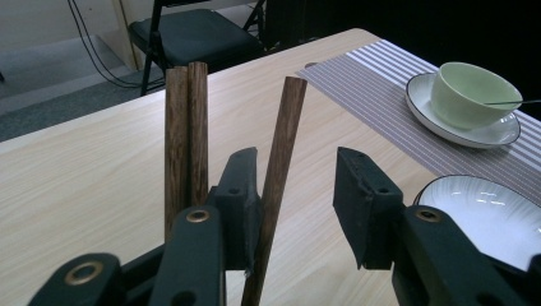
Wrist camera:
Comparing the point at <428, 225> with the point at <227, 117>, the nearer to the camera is the point at <428, 225>.
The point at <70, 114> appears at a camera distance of 49 inches.
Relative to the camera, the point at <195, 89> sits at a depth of 4 inches.
